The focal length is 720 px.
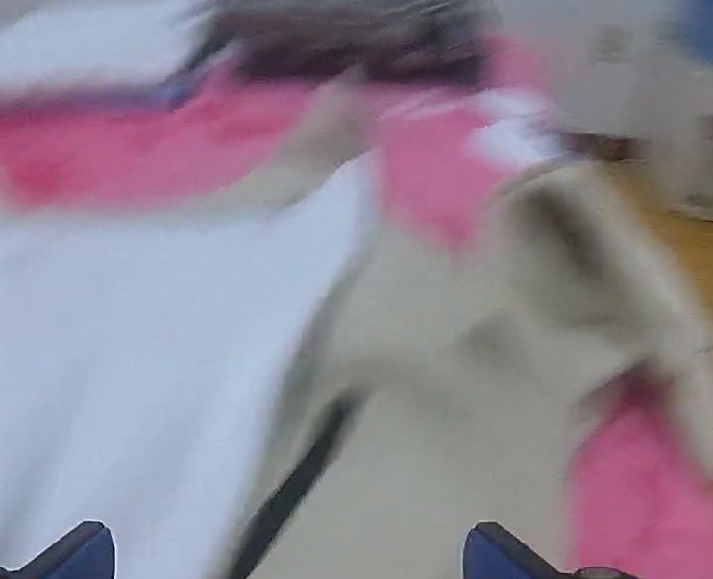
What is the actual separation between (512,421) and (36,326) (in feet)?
0.873

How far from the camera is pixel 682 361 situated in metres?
0.340

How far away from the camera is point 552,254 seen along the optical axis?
1.222 feet

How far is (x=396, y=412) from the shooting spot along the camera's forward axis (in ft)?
1.078

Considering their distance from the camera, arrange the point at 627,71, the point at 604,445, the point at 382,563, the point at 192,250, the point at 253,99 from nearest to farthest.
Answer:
the point at 382,563 → the point at 604,445 → the point at 192,250 → the point at 253,99 → the point at 627,71

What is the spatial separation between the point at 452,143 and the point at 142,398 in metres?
0.396

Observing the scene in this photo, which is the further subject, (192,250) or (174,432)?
(192,250)

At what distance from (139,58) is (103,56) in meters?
0.045

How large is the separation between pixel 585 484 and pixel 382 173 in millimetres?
337

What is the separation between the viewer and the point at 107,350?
14.78 inches

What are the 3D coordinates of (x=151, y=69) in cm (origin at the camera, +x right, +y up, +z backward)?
(-21.5, 24.6, -73.6)

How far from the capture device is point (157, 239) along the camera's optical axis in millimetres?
478

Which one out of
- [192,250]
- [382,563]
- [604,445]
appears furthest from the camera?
[192,250]

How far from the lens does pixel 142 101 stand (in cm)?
71.4

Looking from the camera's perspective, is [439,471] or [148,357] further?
[148,357]

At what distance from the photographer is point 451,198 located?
54.6 centimetres

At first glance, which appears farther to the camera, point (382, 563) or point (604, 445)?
point (604, 445)

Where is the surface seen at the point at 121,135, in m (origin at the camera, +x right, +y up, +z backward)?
(-0.229, 0.159, -0.680)

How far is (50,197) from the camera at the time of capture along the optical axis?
1.874 feet

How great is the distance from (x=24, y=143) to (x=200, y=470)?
1.727ft

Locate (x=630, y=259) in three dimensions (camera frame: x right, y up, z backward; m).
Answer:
(0.139, 0.019, -0.348)

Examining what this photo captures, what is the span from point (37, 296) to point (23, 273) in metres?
0.026

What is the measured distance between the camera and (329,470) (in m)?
0.304
